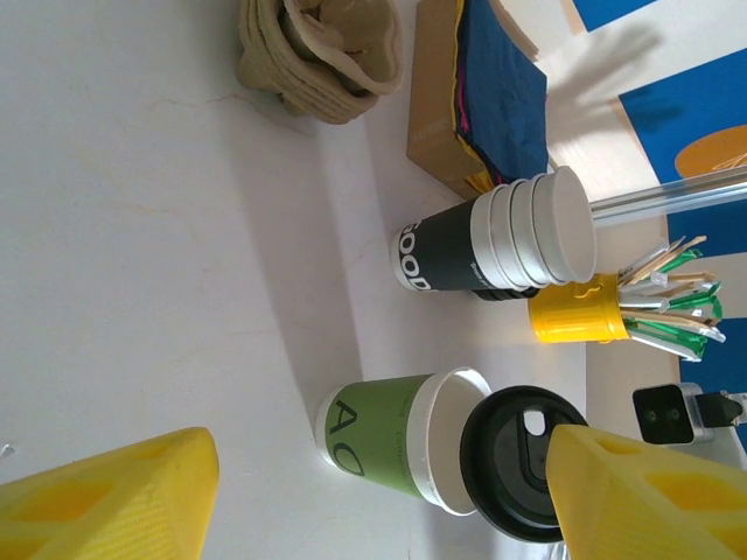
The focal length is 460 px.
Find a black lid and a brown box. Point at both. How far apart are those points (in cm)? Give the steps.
Black lid: pixel (502, 457), depth ~ 25.5 cm
Brown box: pixel (434, 148), depth ~ 44.8 cm
Offset across the image ~ 22.8 cm
Depth offset = 44.8 - 25.5 = 19.3 cm
Distance = sqrt(offset across the image**2 + depth offset**2) = sqrt(22.8**2 + 19.3**2) = 29.9 cm
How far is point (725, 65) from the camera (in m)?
0.594
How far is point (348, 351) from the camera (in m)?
0.368
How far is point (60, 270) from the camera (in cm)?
22.9
